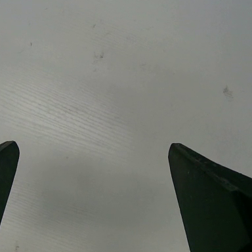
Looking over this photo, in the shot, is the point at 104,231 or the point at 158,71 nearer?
the point at 104,231

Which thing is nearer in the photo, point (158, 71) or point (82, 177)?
point (82, 177)

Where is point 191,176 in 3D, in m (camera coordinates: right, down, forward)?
(0.028, 0.022, 0.116)

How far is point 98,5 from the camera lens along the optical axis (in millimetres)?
350

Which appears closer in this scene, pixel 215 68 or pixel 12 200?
pixel 12 200

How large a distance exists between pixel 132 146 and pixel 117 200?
0.240ft

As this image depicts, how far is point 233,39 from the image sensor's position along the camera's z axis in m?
0.40

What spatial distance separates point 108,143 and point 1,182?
0.725 feet

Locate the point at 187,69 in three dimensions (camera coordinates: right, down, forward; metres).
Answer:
(0.087, -0.081, 0.374)

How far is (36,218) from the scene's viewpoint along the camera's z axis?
31.3 centimetres

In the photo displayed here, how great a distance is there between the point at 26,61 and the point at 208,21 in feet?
0.89

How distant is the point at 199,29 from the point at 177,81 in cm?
8.8

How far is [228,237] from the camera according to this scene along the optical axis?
84mm

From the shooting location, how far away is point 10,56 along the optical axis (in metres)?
0.32

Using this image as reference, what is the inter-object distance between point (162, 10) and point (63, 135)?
229 mm

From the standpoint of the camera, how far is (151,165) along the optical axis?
35.2cm

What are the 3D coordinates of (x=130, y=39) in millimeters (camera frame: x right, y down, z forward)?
(7, -121, 358)

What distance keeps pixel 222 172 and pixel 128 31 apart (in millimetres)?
300

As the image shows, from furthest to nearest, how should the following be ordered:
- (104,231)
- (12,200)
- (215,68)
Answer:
1. (215,68)
2. (104,231)
3. (12,200)

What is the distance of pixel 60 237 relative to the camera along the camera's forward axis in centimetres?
31.8

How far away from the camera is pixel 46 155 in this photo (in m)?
0.32

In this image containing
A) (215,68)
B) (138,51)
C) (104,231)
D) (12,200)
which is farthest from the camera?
(215,68)

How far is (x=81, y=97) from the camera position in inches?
13.24
